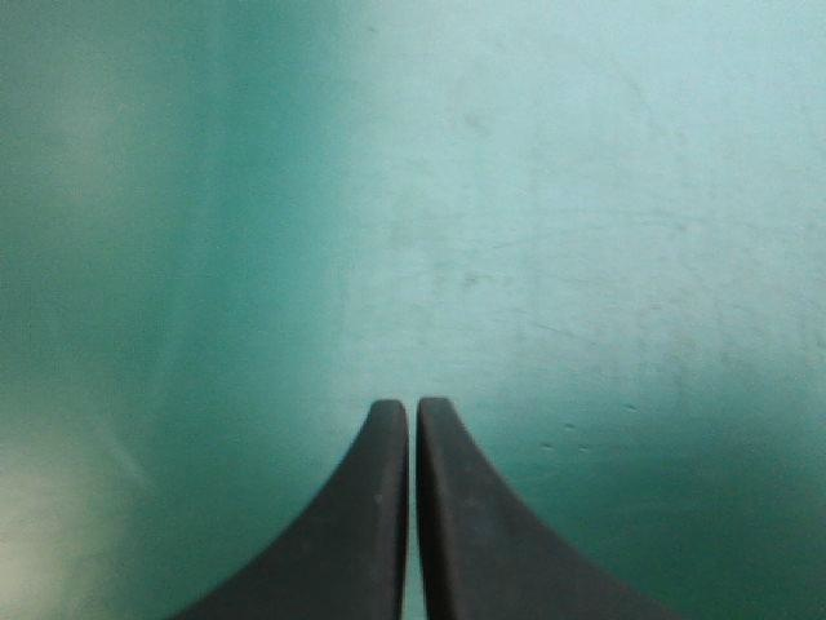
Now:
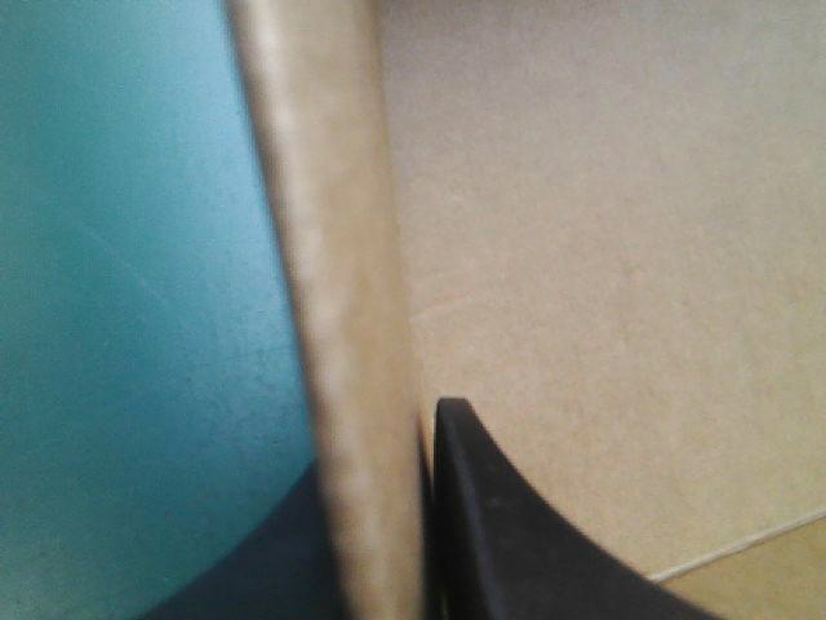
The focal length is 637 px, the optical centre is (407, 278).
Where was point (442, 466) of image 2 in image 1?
on the gripper
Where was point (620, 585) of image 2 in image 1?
on the gripper
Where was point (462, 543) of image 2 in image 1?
on the gripper
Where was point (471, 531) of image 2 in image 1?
on the gripper
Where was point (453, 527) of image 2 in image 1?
on the gripper
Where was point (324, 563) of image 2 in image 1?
on the gripper
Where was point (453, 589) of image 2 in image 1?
on the gripper
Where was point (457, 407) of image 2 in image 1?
on the gripper
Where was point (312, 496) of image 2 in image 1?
on the gripper
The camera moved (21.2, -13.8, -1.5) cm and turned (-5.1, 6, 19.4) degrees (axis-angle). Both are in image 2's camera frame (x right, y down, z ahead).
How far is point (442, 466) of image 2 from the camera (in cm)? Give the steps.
Same point in image 1: it moves with the camera, so can't triangulate
Depth by eye ~ 10.0 cm
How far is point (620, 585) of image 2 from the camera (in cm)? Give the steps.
Same point in image 1: it moves with the camera, so can't triangulate
Depth by eye ~ 6.3 cm
